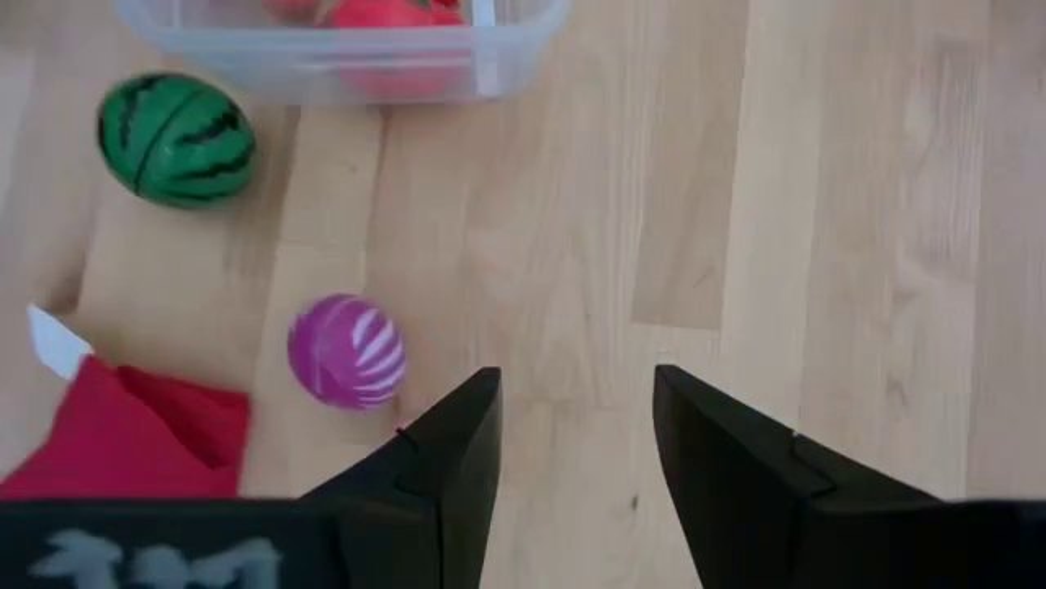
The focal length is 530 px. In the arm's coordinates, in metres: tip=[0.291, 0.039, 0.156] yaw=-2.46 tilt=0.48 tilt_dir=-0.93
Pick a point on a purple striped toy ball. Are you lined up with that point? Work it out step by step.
Purple striped toy ball: at (347, 350)
Going straight down, the gripper lands at: (539, 372)
Offset right in the image ≈ -0.083 m
Offset up in the image ≈ 0.010 m
Image right, in the arm's axes = (cos(yaw), sin(yaw)) = (cos(-2.46), sin(-2.46)) = (-0.777, -0.630)
Image up, in the arm's axes = (-sin(yaw), cos(yaw)) = (0.630, -0.777)
Move = offset right * image right + offset up * image up = -0.083 * (-0.777, -0.630) + 0.010 * (0.630, -0.777) = (0.071, 0.045) m
Goal = tip + move = (0.291, 0.039) + (0.071, 0.045) = (0.362, 0.084) m
Distance to move = sqrt(0.071^2 + 0.045^2) = 0.084 m
Lined up (within 0.02 m)? 0.084 >= 0.02, so no
